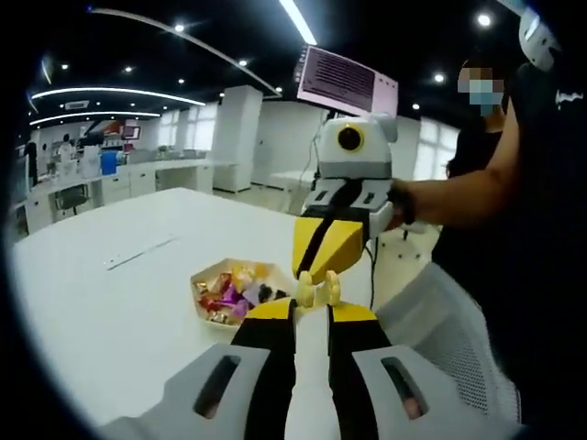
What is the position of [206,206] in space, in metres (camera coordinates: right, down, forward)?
(-0.480, -0.051, 0.833)

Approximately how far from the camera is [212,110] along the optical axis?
4370 millimetres

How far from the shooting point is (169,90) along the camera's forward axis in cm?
337.6

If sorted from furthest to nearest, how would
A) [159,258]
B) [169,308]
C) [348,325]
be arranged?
[159,258]
[169,308]
[348,325]

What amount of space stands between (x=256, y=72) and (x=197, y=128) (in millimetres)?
2579

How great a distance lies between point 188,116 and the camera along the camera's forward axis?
4532mm

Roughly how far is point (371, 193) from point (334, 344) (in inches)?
5.15

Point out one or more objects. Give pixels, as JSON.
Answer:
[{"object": "white table", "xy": [110, 302]}]

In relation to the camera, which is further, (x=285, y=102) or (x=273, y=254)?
(x=285, y=102)

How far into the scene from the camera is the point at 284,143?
4599 millimetres

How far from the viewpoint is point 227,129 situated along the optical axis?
3895 millimetres

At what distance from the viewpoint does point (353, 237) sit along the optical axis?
5.12 inches

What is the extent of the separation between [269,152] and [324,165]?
193.54 inches

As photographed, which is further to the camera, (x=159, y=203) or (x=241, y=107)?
(x=241, y=107)

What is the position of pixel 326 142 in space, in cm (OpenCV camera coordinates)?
(2.0, -7.8, 19.0)

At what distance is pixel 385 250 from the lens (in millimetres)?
2455

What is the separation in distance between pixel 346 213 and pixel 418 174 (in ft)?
15.986

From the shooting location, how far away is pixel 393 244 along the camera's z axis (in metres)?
2.694
